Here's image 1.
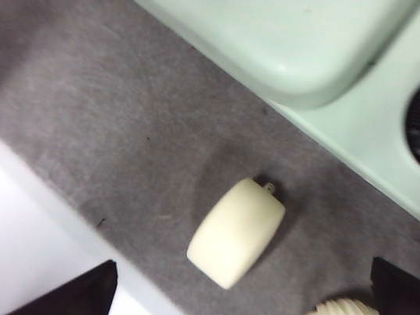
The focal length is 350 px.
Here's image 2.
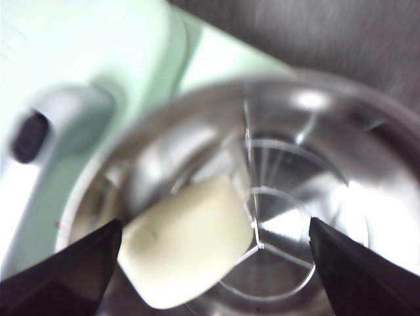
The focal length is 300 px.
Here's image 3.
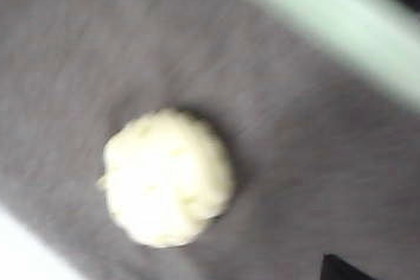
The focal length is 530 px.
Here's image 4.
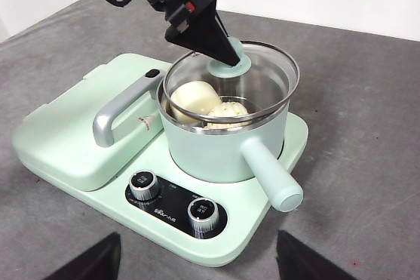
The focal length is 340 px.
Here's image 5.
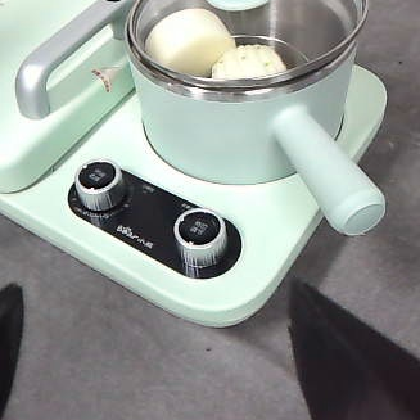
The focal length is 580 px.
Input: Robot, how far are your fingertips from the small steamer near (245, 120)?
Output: around 25 centimetres
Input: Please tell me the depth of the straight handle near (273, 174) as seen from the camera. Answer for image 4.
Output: around 33 centimetres
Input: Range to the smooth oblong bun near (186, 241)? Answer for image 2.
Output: around 12 centimetres
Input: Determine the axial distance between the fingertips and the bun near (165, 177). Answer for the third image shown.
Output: around 9 centimetres
